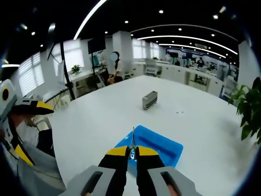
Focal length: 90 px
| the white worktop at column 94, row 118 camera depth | 416 millimetres. |
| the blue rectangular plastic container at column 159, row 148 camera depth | 254 millimetres. |
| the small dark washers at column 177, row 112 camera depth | 420 millimetres. |
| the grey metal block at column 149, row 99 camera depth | 439 millimetres. |
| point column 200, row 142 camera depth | 239 millimetres. |
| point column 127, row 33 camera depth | 3163 millimetres. |
